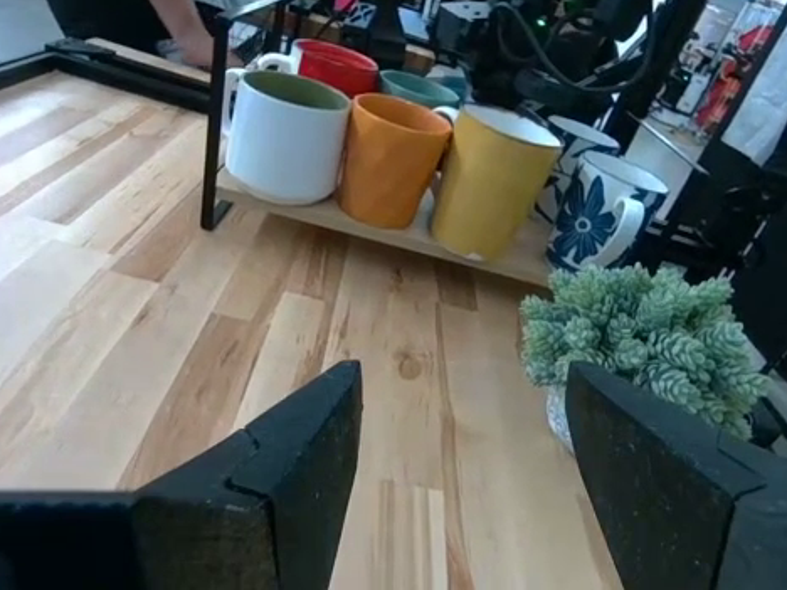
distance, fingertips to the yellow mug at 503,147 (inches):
14.6
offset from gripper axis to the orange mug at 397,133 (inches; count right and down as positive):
-1.2, -1.0
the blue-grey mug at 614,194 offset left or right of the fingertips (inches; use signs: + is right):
6.1
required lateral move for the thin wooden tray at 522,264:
right
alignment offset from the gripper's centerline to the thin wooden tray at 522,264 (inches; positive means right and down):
3.4, 3.9
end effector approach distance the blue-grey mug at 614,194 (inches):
14.9
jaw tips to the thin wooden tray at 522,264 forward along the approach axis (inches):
16.2
